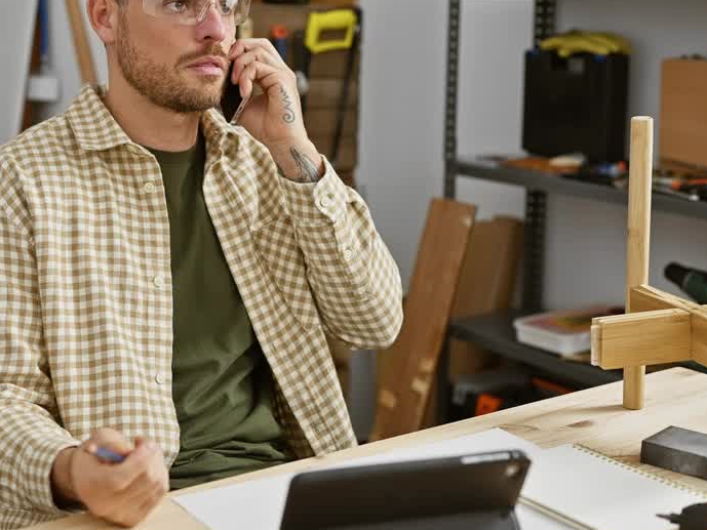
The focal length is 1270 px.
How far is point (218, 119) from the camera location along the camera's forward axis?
199cm

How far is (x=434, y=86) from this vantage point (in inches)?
156

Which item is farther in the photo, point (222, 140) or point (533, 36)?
point (533, 36)

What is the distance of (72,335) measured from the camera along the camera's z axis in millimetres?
1713

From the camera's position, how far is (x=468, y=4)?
385 cm

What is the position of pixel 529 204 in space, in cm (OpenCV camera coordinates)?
(51, -17, 373)

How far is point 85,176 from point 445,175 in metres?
1.86

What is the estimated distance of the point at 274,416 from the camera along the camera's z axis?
2.00m

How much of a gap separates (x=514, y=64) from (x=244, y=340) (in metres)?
2.06

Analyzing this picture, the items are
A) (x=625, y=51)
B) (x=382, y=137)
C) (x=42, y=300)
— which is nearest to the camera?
(x=42, y=300)

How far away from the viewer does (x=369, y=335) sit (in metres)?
2.00

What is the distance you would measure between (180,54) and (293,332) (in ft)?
1.50

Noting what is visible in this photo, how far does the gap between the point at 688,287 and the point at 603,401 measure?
133cm

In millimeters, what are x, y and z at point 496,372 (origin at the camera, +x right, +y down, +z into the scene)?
(414, 314, 3767)

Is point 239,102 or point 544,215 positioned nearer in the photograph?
point 239,102

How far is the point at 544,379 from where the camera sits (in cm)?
351

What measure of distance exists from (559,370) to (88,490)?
210cm

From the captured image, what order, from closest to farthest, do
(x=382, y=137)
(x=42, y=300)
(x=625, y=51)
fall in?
(x=42, y=300) → (x=625, y=51) → (x=382, y=137)

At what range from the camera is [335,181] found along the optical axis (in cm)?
191

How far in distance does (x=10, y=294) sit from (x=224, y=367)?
360 millimetres

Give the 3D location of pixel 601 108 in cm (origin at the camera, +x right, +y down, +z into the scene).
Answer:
(63, -40, 330)

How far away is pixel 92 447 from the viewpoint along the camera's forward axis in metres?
1.34
